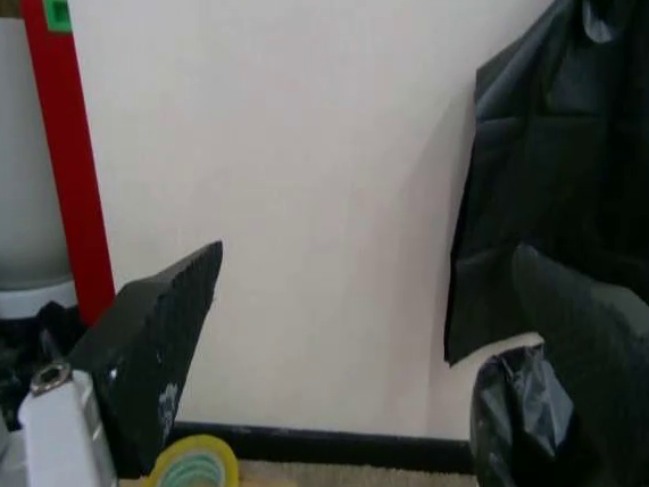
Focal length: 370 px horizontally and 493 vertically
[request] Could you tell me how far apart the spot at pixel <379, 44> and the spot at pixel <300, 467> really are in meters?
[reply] 0.500
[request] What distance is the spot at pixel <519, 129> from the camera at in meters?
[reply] 0.395
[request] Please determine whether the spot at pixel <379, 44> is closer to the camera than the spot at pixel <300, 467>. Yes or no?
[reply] yes
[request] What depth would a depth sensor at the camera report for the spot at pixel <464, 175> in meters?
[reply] 0.466
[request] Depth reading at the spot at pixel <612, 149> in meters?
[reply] 0.416
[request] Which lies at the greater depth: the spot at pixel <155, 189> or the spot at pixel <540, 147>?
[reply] spot at pixel <155, 189>
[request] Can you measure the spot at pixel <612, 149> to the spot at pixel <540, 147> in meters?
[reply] 0.091
